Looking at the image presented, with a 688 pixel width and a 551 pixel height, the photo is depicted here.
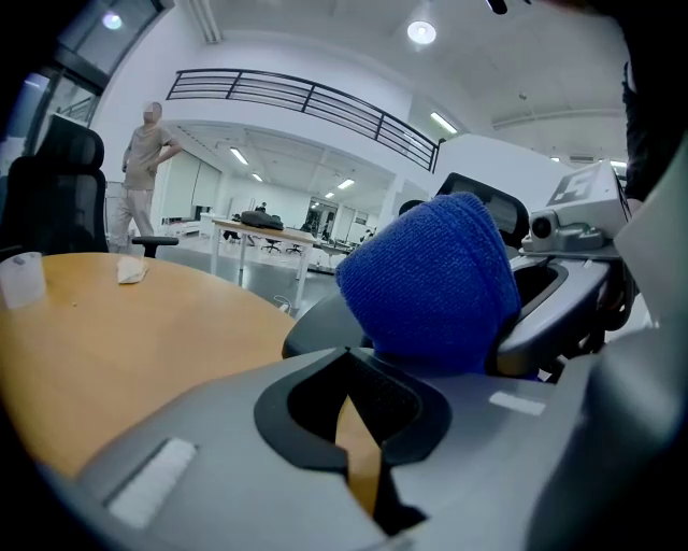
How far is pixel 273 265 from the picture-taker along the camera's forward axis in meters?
3.048

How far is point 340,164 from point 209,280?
4.004 metres

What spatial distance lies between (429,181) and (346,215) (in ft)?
7.954

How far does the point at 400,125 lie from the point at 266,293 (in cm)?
420.5

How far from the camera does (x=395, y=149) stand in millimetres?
2879

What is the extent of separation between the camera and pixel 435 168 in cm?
315.7

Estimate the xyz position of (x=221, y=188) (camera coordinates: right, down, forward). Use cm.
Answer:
(-418.6, -272.2, 429.8)

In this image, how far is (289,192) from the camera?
4.927 m

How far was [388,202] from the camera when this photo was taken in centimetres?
312.0

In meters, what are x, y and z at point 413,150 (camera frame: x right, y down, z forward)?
(1.509, -2.734, 3.046)

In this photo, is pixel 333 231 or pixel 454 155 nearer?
pixel 454 155

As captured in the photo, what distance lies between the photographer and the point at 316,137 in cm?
237.9

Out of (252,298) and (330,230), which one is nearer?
(252,298)

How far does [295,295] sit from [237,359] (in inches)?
77.00

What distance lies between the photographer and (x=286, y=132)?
7.283ft

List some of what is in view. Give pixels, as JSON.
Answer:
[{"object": "cloth", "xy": [435, 280]}]

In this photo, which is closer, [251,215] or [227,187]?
[251,215]

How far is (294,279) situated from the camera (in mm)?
2613
